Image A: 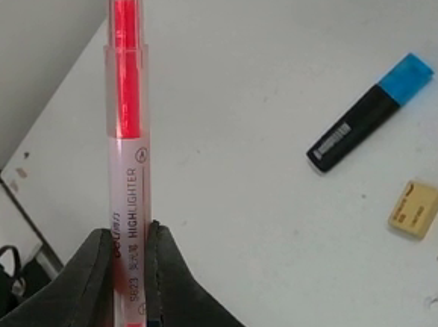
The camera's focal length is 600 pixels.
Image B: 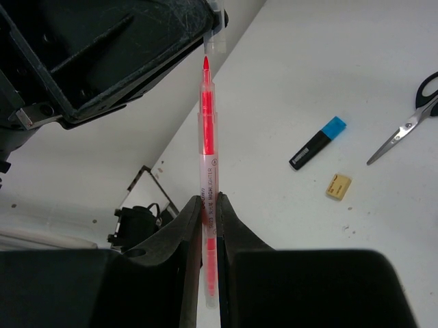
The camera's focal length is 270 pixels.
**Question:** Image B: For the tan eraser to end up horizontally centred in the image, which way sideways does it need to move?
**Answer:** left

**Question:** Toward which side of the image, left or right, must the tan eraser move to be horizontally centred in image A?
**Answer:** left

